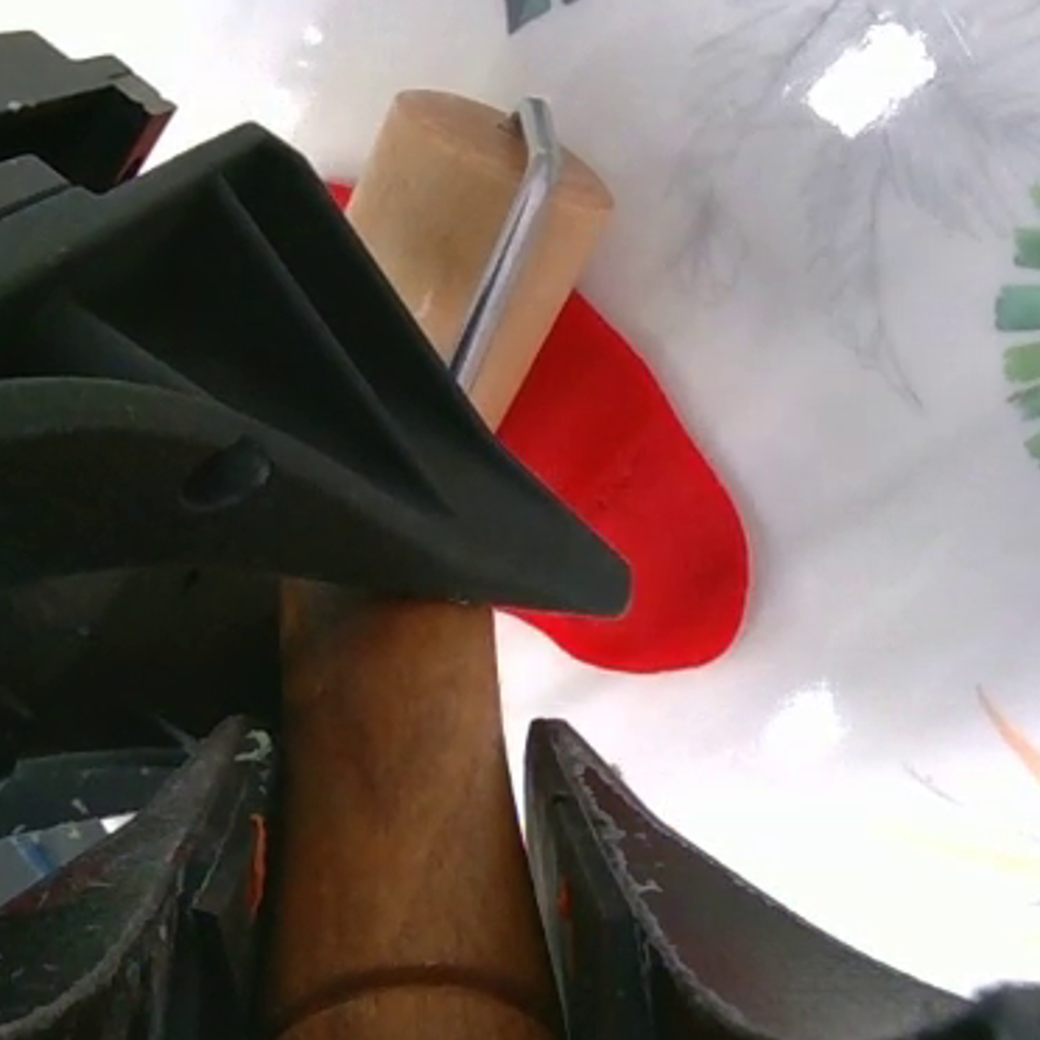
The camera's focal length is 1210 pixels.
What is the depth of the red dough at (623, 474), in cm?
23.8
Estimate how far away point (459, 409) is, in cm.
15.9
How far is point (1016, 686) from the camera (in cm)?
20.9
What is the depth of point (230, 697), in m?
0.16
